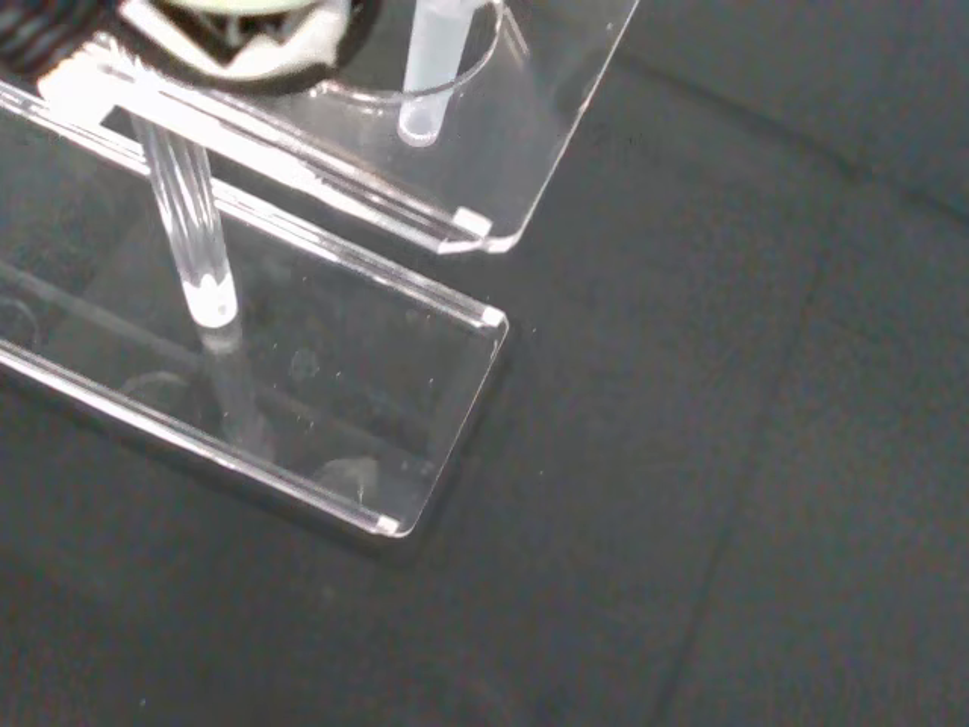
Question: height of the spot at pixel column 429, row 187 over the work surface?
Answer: 0.19m

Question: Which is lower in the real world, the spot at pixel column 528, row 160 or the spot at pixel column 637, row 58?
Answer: the spot at pixel column 637, row 58

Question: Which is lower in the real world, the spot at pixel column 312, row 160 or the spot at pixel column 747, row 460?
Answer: the spot at pixel column 747, row 460

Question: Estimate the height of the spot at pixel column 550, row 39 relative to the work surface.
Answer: 0.19m

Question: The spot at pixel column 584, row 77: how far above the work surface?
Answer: 0.19m

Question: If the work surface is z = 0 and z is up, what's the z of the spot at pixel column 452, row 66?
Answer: 0.19m

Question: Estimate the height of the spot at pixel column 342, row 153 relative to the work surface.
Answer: 0.19m

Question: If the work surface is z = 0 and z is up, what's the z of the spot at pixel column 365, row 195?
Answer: 0.18m

